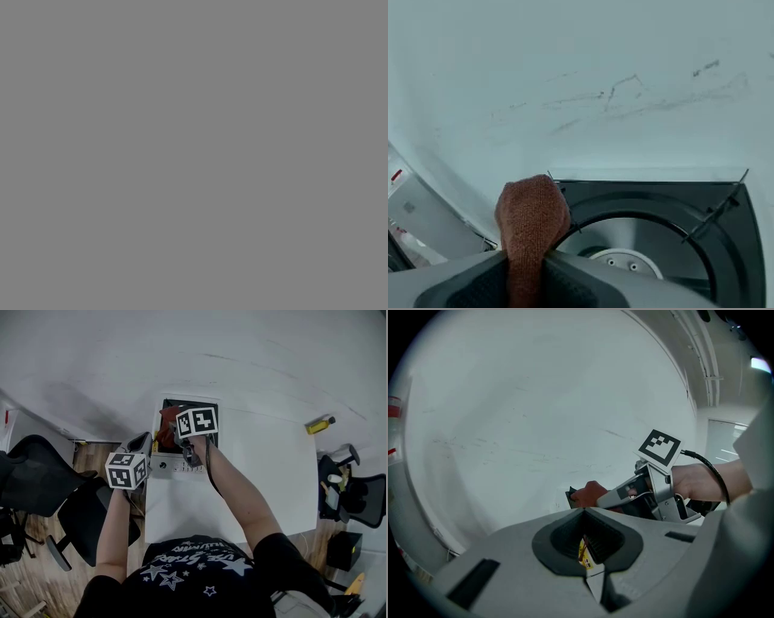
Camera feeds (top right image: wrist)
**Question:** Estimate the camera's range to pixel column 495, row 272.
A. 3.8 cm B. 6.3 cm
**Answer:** B

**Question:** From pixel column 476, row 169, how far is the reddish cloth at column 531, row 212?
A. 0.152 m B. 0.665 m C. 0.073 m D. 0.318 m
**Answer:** D

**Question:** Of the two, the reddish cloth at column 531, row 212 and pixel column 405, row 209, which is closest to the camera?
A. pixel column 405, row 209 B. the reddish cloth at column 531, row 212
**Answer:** B

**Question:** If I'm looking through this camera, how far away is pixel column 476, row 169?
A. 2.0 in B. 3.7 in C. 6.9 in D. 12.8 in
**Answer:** D

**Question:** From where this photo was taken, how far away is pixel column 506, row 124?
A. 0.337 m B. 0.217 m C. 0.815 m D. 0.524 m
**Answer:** B

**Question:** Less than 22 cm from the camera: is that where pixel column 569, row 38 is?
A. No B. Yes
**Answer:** B

